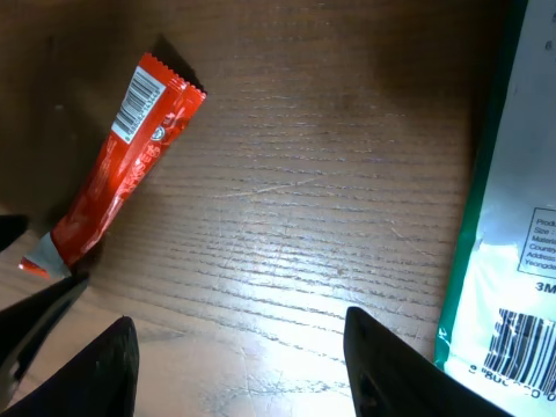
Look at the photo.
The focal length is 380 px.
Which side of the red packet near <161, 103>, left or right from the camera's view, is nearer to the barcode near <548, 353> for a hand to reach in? right
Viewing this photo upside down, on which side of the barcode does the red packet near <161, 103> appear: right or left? right
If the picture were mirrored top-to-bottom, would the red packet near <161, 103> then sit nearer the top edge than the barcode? no
